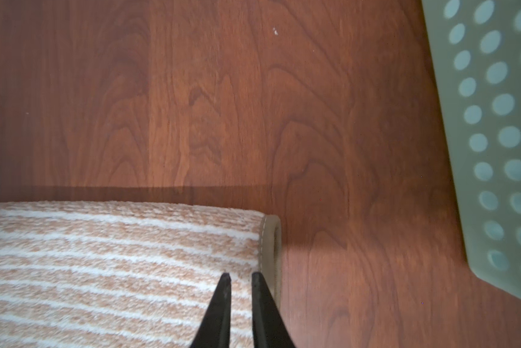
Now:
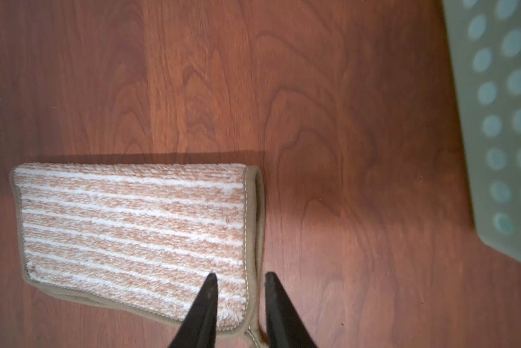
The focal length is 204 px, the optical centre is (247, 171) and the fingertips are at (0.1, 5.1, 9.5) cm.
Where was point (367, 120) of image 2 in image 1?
[371, 157]
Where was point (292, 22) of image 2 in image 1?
[303, 59]
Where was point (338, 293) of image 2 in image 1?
[345, 330]
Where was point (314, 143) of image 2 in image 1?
[322, 175]
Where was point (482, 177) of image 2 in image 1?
[474, 215]
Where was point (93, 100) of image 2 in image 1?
[80, 110]
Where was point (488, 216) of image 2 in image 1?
[481, 252]
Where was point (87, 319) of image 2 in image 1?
out of view
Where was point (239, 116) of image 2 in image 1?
[247, 142]
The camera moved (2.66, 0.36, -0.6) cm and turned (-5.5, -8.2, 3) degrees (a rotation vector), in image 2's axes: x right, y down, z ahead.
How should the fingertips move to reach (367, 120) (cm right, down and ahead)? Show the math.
Match in image 1: (371, 157)
Lens distortion: small
Corrected for the turn = (371, 157) rotated by (5.5, 8.2, -3) degrees = (416, 126)
Shift in x = 416 - 367 = 49 px
Pixels from centre = 416 - 247 = 169 px
Depth = (focal length * move right - pixels from centre * move ahead) / shift = (204 * 2.66 - 169 * (-0.6)) / 49 = (542.64 - (-101.4)) / 49 = 644.04 / 49 = 13.1 cm
Right of the camera: about 7.8 cm
Down from the camera: about -3.0 cm
Offset = (right, down, depth) - fingertips = (7.8, -3.0, 13.1) - (0.1, 5.1, 9.5) = (7.7, -8.1, 3.6) cm
Between the fingers? no
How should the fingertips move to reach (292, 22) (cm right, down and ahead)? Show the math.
Match in image 1: (303, 59)
Lens distortion: small
Corrected for the turn = (303, 59) rotated by (5.5, 8.2, -3) degrees = (333, 21)
Shift in x = 333 - 292 = 41 px
Pixels from centre = 333 - 247 = 86 px
Depth = (focal length * move right - pixels from centre * move ahead) / shift = (204 * 2.66 - 86 * (-0.6)) / 41 = (542.64 - (-51.6)) / 41 = 594.24 / 41 = 14.5 cm
Right of the camera: about 3.2 cm
Down from the camera: about -9.9 cm
Offset = (right, down, depth) - fingertips = (3.2, -9.9, 14.5) - (0.1, 5.1, 9.5) = (3.1, -15.0, 5.0) cm
Between the fingers? no
